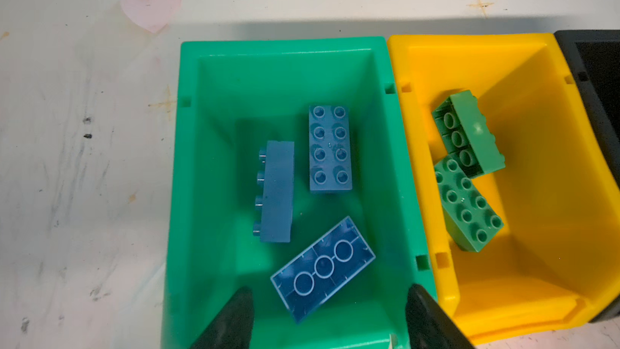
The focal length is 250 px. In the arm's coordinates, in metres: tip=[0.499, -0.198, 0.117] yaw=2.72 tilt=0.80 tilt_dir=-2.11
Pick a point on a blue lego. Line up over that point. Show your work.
Blue lego: pixel (328, 264)
Going straight down, the gripper lands at: (311, 274)
Error right in the image ≈ 0.012 m
Error up in the image ≈ 0.005 m
Image right, in the arm's axes = (cos(yaw), sin(yaw)) = (cos(2.72), sin(2.72)) = (-0.912, 0.409)
Image up, in the arm's axes = (-sin(yaw), cos(yaw)) = (-0.409, -0.912)
Move = error right · image right + error up · image up = 0.012 · (-0.912, 0.409) + 0.005 · (-0.409, -0.912) = (-0.013, 0.000) m
Goal = tip + move = (0.499, -0.198) + (-0.013, 0.000) = (0.486, -0.198) m
Distance to move = √((-0.013)² + 0.000²) = 0.013 m
Lined up already (within 0.02 m)? 0.013 < 0.02, so yes
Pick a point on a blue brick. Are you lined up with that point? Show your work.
Blue brick: pixel (273, 203)
Going straight down, the gripper lands at: (311, 274)
Error right in the image ≈ -0.027 m
Error up in the image ≈ 0.041 m
Image right, in the arm's axes = (cos(yaw), sin(yaw)) = (cos(2.72), sin(2.72)) = (-0.912, 0.409)
Image up, in the arm's axes = (-sin(yaw), cos(yaw)) = (-0.409, -0.912)
Move = error right · image right + error up · image up = -0.027 · (-0.912, 0.409) + 0.041 · (-0.409, -0.912) = (0.008, -0.048) m
Goal = tip + move = (0.499, -0.198) + (0.008, -0.048) = (0.507, -0.246) m
Distance to move = √(0.008² + (-0.048)²) = 0.049 m
Lined up (within 0.02 m)? 0.049 ≥ 0.02, so no
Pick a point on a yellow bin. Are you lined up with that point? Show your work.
Yellow bin: pixel (567, 254)
Going straight down, the gripper lands at: (311, 274)
Error right in the image ≈ 0.167 m
Error up in the image ≈ 0.010 m
Image right, in the arm's axes = (cos(yaw), sin(yaw)) = (cos(2.72), sin(2.72)) = (-0.912, 0.409)
Image up, in the arm's axes = (-sin(yaw), cos(yaw)) = (-0.409, -0.912)
Move = error right · image right + error up · image up = 0.167 · (-0.912, 0.409) + 0.010 · (-0.409, -0.912) = (-0.156, 0.059) m
Goal = tip + move = (0.499, -0.198) + (-0.156, 0.059) = (0.343, -0.139) m
Distance to move = √((-0.156)² + 0.059²) = 0.167 m
Lined up (within 0.02 m)? 0.167 ≥ 0.02, so no
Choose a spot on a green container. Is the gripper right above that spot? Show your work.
Green container: pixel (250, 86)
Going straight down, the gripper lands at: (311, 274)
Error right in the image ≈ -0.045 m
Error up in the image ≈ 0.111 m
Image right, in the arm's axes = (cos(yaw), sin(yaw)) = (cos(2.72), sin(2.72)) = (-0.912, 0.409)
Image up, in the arm's axes = (-sin(yaw), cos(yaw)) = (-0.409, -0.912)
Move = error right · image right + error up · image up = -0.045 · (-0.912, 0.409) + 0.111 · (-0.409, -0.912) = (-0.004, -0.120) m
Goal = tip + move = (0.499, -0.198) + (-0.004, -0.120) = (0.495, -0.318) m
Distance to move = √((-0.004)² + (-0.120)²) = 0.120 m
Lined up (within 0.02 m)? 0.120 ≥ 0.02, so no
